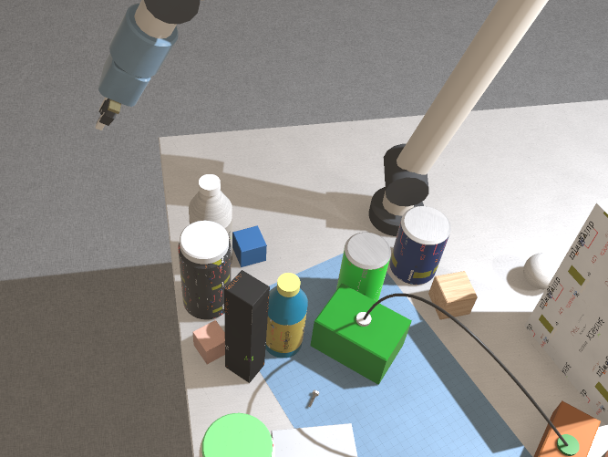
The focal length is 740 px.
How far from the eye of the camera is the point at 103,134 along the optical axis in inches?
90.30

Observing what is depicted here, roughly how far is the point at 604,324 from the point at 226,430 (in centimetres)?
50.5

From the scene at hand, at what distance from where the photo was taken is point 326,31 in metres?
2.705

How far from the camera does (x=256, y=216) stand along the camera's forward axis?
1227 millimetres

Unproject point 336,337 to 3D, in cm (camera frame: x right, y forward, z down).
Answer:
(4.5, 102.3, 15.1)

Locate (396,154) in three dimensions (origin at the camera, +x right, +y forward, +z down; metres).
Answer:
(0.144, 1.157, -0.114)

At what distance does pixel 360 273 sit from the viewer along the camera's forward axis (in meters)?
1.038

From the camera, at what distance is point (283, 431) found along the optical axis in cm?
93.4

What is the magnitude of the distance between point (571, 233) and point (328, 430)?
57.8 centimetres

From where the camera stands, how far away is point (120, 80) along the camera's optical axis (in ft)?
3.226

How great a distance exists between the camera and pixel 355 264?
103.1 centimetres

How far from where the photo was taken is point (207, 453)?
838mm

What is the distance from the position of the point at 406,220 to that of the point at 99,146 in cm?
141.4

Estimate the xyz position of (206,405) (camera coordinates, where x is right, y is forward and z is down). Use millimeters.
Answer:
(-133, 1009, 242)

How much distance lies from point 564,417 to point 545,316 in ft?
0.489

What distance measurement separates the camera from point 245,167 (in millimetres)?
1296

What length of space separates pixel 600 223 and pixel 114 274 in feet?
4.489

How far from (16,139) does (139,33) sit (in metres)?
1.488
